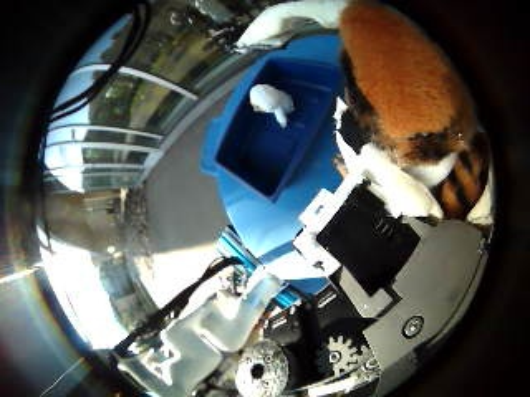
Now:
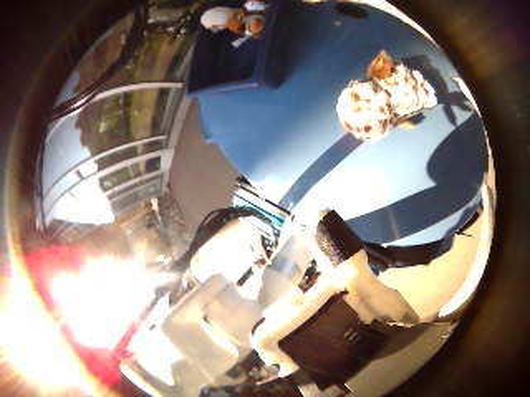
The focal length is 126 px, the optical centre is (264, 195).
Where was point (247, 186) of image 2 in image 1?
[235, 234]
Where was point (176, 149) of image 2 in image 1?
[166, 153]
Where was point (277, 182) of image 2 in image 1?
[260, 245]
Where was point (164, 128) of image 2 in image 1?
[164, 129]
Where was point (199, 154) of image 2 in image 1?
[187, 169]
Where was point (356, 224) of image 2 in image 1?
[305, 282]
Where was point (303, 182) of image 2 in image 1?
[278, 251]
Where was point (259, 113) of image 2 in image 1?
[262, 198]
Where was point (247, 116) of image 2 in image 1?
[253, 195]
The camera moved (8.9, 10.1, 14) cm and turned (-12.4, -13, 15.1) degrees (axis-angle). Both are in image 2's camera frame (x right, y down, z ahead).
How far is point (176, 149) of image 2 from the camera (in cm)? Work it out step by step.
Match in image 1: (166, 153)
Lens distortion: too large to triangulate
Depth ~ 220.3 cm
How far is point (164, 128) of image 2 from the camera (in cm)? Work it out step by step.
Match in image 1: (164, 129)
Lens distortion: too large to triangulate
Depth ~ 169.5 cm
